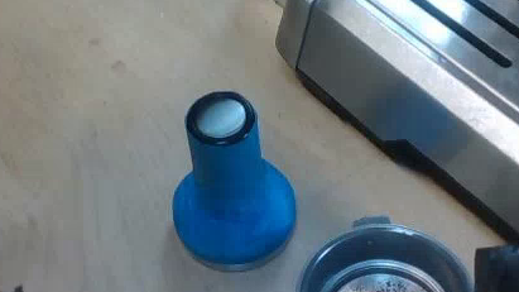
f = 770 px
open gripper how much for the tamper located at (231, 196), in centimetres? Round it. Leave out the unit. 4
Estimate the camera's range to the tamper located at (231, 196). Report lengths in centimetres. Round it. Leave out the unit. 29
